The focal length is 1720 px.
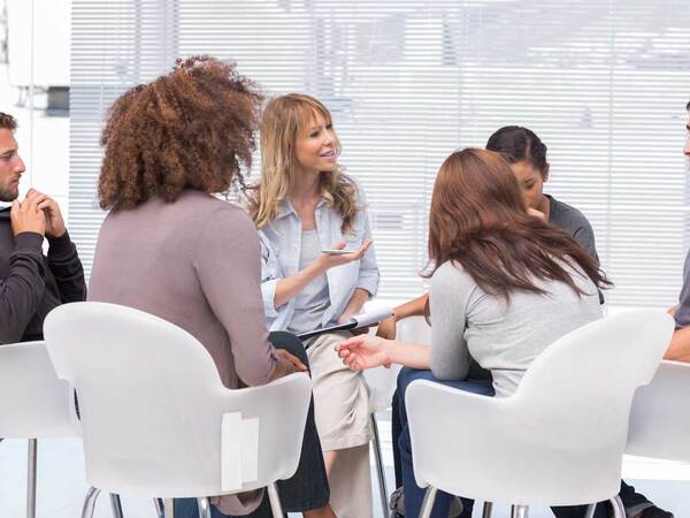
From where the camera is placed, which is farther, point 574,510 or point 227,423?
point 574,510

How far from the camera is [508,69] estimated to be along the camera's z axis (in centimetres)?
761

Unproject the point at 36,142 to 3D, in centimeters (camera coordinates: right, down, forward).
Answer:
(-146, -55, 811)

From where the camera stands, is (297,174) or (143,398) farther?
(297,174)

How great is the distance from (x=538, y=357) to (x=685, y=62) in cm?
449

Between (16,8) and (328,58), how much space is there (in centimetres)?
151

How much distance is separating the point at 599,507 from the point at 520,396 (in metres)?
1.44

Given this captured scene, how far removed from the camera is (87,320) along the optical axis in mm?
3172

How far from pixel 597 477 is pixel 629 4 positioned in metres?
4.39

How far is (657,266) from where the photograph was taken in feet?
25.0

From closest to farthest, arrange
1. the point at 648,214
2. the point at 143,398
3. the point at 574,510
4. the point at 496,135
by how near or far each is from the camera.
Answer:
the point at 143,398 → the point at 574,510 → the point at 496,135 → the point at 648,214

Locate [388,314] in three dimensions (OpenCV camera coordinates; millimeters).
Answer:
(113, 147, 4521)

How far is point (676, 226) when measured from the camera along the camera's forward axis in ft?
24.9

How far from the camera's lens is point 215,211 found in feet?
10.9

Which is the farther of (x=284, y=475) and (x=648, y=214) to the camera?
(x=648, y=214)

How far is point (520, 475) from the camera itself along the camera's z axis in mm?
3449

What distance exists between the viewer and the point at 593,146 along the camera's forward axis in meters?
7.60

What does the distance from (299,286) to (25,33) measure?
372 cm

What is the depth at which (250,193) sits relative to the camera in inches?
206

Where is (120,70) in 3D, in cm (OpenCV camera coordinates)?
(-105, -87, 799)

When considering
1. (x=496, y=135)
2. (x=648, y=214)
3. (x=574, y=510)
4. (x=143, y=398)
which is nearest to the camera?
(x=143, y=398)

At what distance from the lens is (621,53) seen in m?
7.54

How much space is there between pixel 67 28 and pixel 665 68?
2.76 meters
